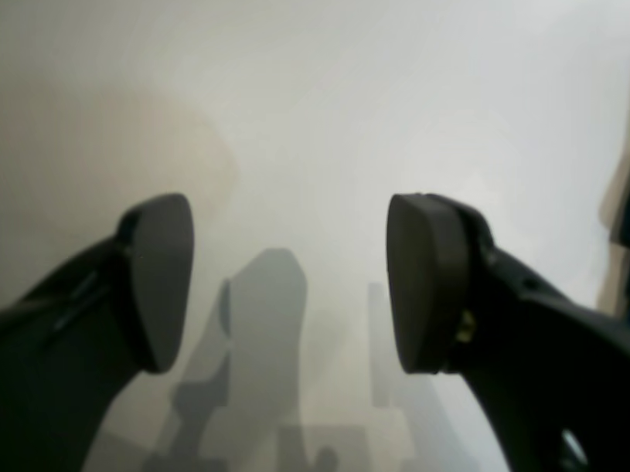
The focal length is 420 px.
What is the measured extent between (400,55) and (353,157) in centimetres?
5.4

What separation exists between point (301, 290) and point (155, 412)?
77 mm

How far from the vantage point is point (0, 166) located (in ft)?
0.57

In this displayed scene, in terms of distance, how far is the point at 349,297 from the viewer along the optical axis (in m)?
0.18

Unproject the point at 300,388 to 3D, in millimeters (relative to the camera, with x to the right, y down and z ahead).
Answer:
(-6, 64, 174)

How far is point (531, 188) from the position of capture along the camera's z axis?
0.19m

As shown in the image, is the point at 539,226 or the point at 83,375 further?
the point at 539,226

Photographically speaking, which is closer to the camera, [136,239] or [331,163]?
[136,239]

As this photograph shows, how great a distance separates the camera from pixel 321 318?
17.9cm

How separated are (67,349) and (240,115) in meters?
0.14

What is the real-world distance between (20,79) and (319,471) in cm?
21.1

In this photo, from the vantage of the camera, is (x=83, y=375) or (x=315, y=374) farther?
(x=315, y=374)

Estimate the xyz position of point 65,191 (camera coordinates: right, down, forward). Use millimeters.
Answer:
(-108, -19, 177)

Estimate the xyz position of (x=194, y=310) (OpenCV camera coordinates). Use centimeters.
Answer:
(-5.1, 3.1, 17.5)

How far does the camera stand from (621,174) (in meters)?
0.20

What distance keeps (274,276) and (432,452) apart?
9.9 centimetres

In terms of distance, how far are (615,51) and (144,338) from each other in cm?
24.0

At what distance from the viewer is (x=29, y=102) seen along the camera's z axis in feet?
0.59

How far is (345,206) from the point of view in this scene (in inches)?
7.32

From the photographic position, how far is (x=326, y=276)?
0.595ft

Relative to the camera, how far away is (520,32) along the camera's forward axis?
0.20m
